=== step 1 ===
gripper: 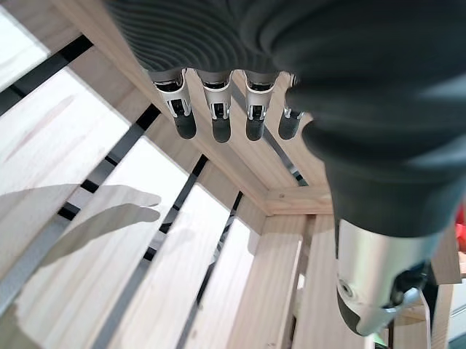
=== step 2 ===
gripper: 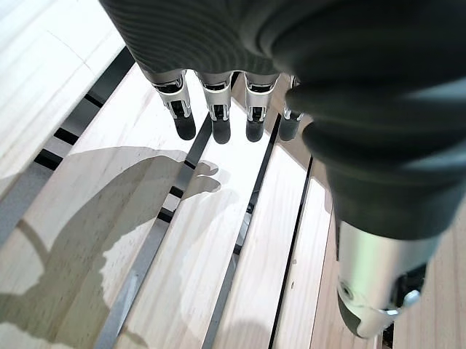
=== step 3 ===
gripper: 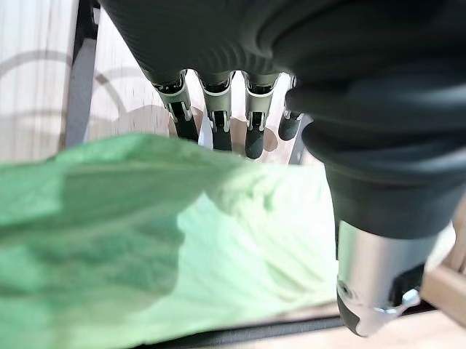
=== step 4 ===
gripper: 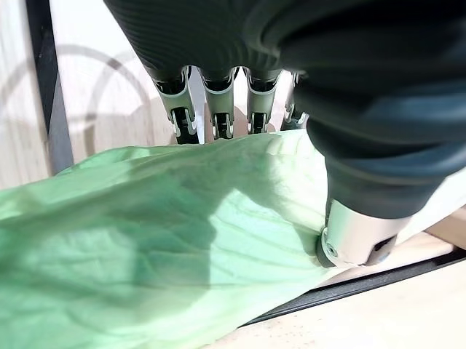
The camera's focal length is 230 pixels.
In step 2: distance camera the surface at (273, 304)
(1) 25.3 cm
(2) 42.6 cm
1
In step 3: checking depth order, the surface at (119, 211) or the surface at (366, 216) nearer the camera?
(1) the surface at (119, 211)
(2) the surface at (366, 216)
2
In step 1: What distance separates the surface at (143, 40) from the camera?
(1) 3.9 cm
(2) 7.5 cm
2
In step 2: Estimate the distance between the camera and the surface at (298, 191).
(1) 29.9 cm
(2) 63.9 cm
1
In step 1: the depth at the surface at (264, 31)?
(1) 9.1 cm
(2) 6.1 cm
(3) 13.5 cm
2
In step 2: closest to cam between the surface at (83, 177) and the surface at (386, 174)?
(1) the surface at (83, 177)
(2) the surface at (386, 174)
2
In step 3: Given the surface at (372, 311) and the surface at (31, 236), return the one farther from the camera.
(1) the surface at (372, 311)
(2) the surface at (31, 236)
2
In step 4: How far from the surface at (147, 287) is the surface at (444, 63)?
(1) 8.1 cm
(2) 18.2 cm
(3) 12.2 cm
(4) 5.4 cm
3
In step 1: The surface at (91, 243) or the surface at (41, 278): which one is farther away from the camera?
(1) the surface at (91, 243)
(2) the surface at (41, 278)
1
